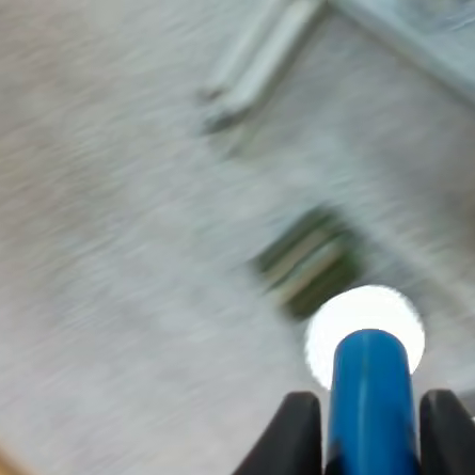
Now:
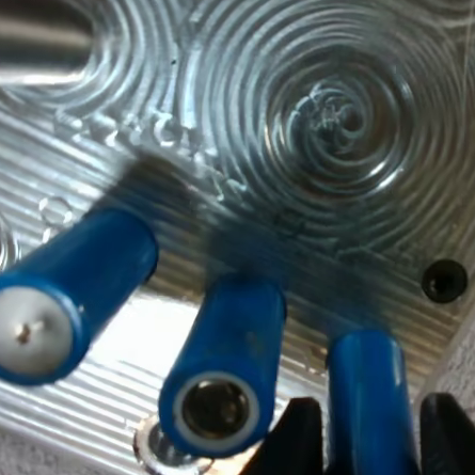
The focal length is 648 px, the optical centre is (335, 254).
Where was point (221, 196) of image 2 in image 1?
out of view
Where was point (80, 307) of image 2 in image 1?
out of view
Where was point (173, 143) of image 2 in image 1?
out of view
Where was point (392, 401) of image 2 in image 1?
moved
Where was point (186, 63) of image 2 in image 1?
out of view
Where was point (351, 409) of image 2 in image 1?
moved
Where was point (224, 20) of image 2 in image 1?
out of view
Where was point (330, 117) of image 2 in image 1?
out of view
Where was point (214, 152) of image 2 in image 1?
out of view
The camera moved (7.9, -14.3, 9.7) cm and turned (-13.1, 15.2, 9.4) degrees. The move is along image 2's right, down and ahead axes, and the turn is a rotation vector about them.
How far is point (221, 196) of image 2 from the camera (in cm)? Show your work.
Match in image 1: out of view, so can't triangulate
Depth by eye: about 13.5 cm
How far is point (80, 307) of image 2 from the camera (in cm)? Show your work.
Match in image 1: out of view, so can't triangulate
Depth by eye: about 9.8 cm
